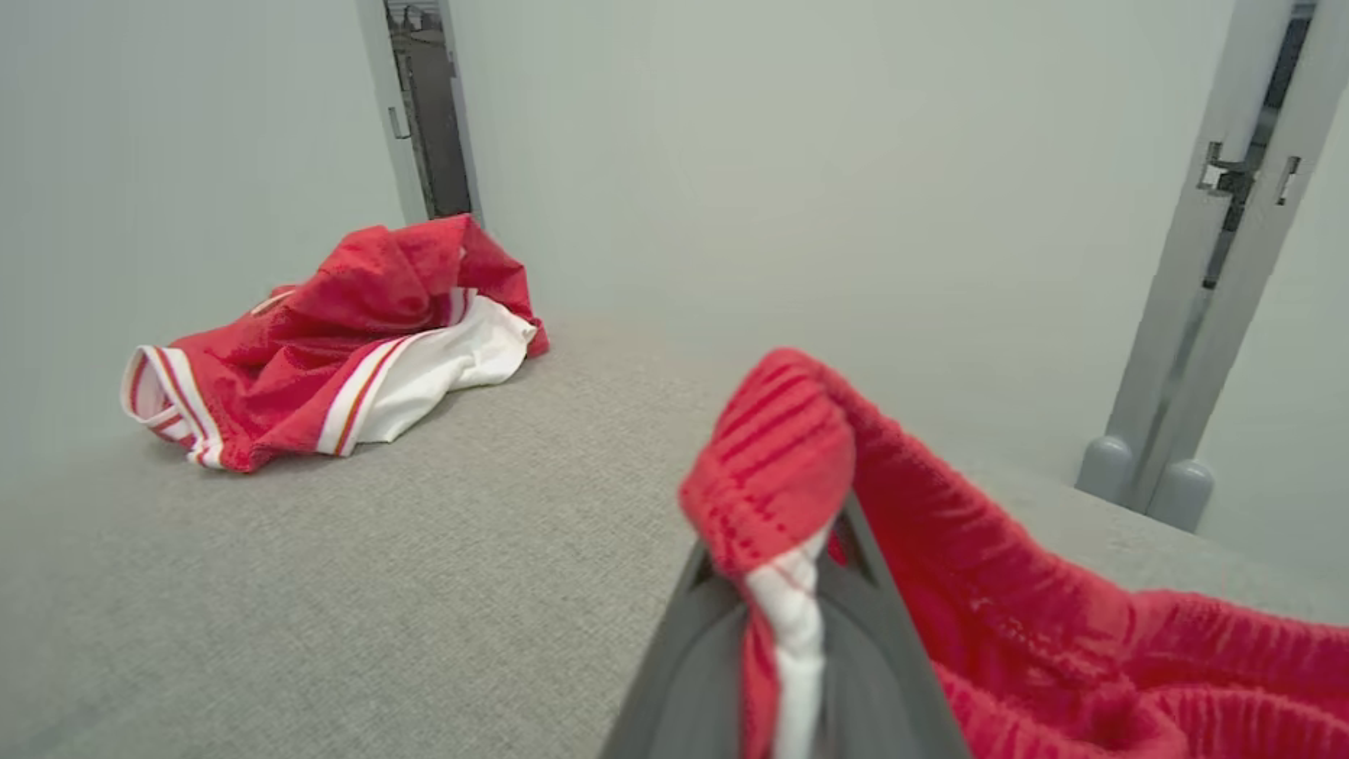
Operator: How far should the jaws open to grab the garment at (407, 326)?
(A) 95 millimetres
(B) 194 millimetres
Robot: (A)
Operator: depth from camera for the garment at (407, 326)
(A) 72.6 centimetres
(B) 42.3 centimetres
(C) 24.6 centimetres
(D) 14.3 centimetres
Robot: (B)
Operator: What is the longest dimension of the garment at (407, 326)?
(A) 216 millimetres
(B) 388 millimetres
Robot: (A)
